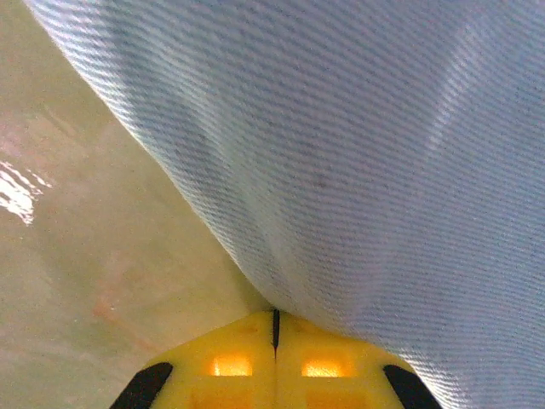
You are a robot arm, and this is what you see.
How far off is the spot at (36, 198) from the spot at (225, 244), in centimetres? 3.9cm.
what is distance of the trousers seen at (366, 170) to the camera
Answer in centimetres. 7.1cm.
Tell me the distance from the camera to the spot at (36, 198). Answer in centimetres. 6.5cm.
Guess how far the spot at (115, 369) is from the lens. Answer in centimetres. 8.2cm.
I need to know: is the spot at (87, 141) over 12cm from the camera? (yes/no) No.
Is distance camera to the spot at (406, 19) smaller than 9.8cm? (yes/no) Yes.
Camera-to-spot at (96, 221) range, in centimetres? 7.0cm.
